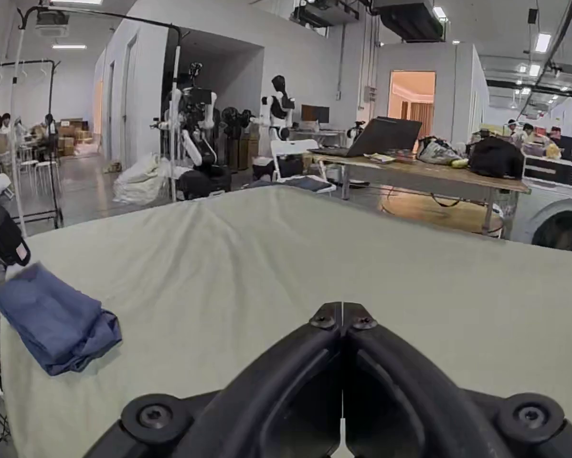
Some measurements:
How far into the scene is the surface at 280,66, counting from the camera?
Around 4568 millimetres.
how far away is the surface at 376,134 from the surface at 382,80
Around 5390 millimetres.
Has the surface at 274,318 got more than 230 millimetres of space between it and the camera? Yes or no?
Yes.
